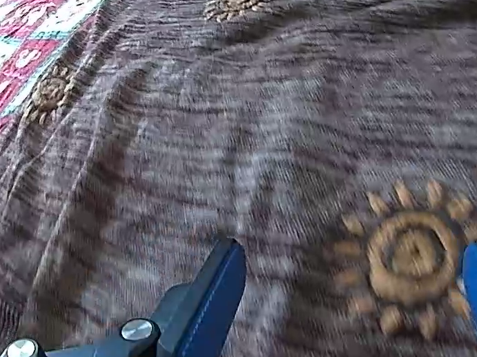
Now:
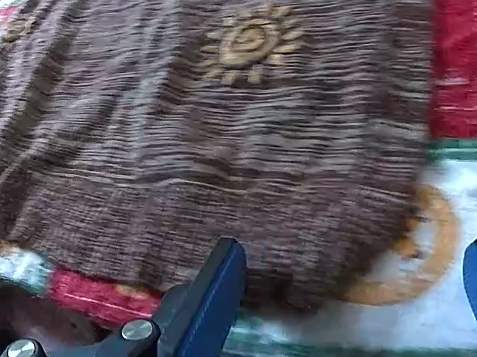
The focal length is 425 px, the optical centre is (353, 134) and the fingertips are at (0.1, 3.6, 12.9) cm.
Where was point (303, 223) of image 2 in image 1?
out of view
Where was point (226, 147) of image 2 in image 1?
out of view
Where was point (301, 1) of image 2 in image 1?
out of view
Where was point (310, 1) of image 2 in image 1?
out of view
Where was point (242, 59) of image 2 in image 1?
[407, 293]
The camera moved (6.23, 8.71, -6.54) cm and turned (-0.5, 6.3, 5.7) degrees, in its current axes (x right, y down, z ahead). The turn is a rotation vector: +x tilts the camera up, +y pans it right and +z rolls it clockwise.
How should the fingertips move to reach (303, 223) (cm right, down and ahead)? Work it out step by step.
Same point in image 1: out of view, so can't triangulate
Depth by eye ≈ 13.2 cm
Right of the camera = (x - centre x) * depth / focal length = (303 - 353) * 13.2 / 425 = -1.6 cm
Down from the camera = (y - centre y) * depth / focal length = (223 - 134) * 13.2 / 425 = 2.8 cm
Offset = (right, down, depth) - fingertips = (-1.6, 2.8, 13.2) - (0.1, 3.6, 12.9) = (-1.7, -0.8, 0.3) cm
Between the fingers? yes
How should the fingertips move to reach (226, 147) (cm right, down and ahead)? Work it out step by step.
Same point in image 1: out of view, so can't triangulate
Depth by eye ≈ 17.0 cm
Right of the camera = (x - centre x) * depth / focal length = (226 - 353) * 17.0 / 425 = -5.1 cm
Down from the camera = (y - centre y) * depth / focal length = (147 - 134) * 17.0 / 425 = 0.5 cm
Offset = (right, down, depth) - fingertips = (-5.1, 0.5, 17.0) - (0.1, 3.6, 12.9) = (-5.2, -3.1, 4.1) cm
Between the fingers? no
